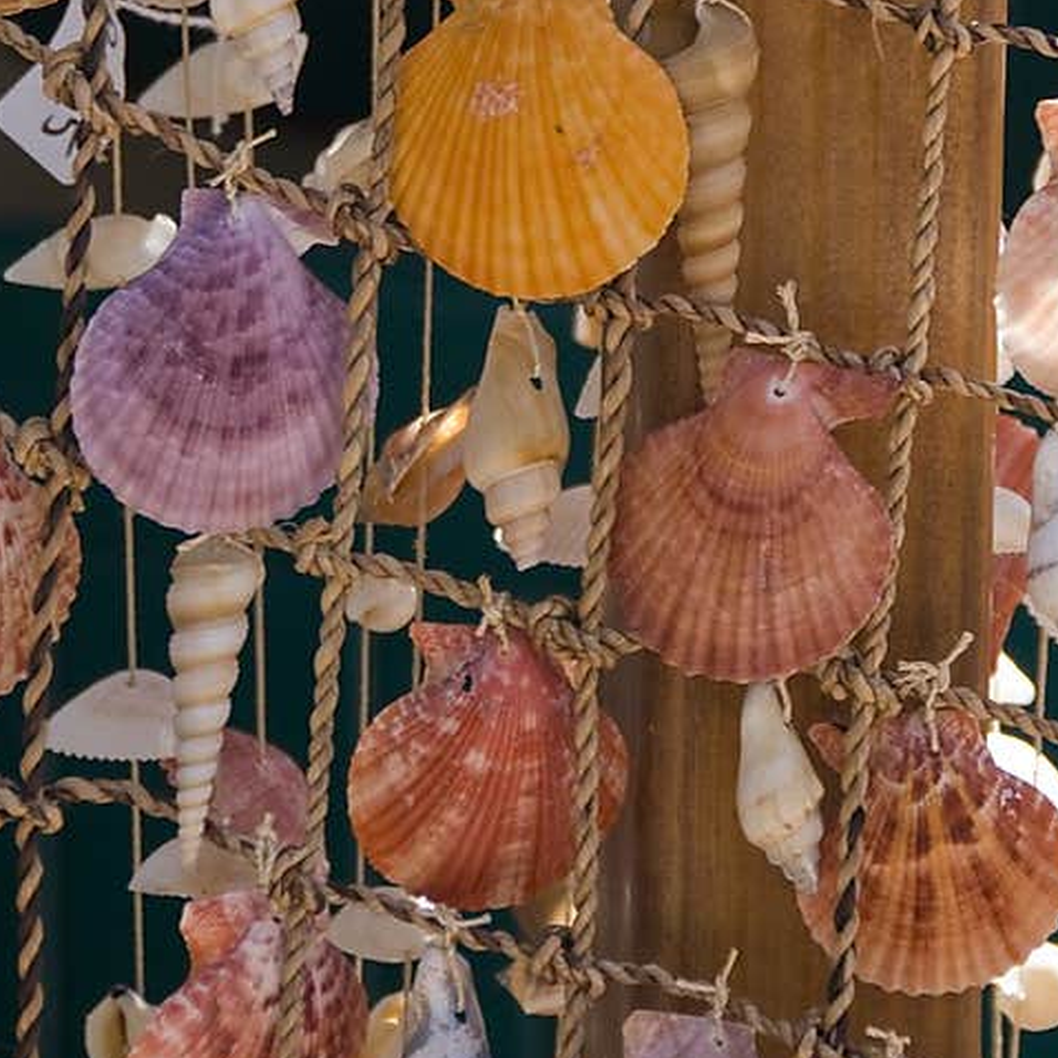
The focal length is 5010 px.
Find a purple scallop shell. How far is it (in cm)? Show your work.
Position in the image: (215, 377)
Endpoints: (193, 532), (242, 198)
Apparent size = √((242 − 193)² + (532 − 198)²) = 338 px
Physical size ≈ 4.8 cm
Depth = focal length × physical size ÷ apparent size = 5010 × 4.8 ÷ 338 = 71.1 cm
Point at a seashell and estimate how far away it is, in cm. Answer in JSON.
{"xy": [716, 164], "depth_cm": 71.9}
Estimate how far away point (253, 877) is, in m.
0.747
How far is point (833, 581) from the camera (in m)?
0.712
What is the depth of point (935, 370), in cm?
72.5
